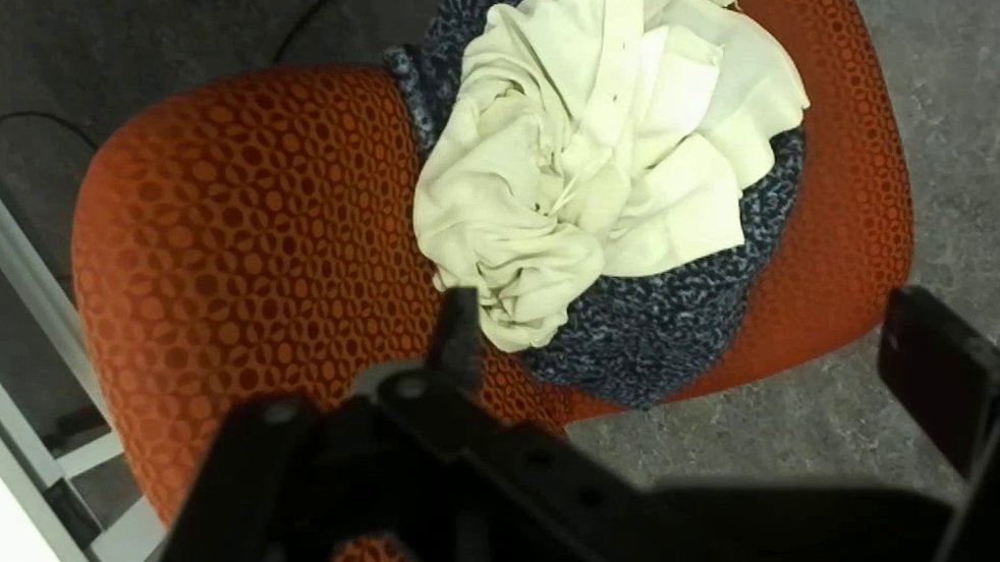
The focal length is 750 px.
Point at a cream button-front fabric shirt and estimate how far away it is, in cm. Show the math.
Location: (631, 94)
Edge pixels: (518, 5), (668, 268)
Size in the image = √((668 − 518)² + (268 − 5)²) = 303 px
Physical size ≈ 27.1 cm
Depth = focal length × physical size ÷ size in the image = 750 × 27.1 ÷ 303 = 67.1 cm
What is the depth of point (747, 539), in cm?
8.6
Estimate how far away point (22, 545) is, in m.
0.671
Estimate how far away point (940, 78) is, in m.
1.185
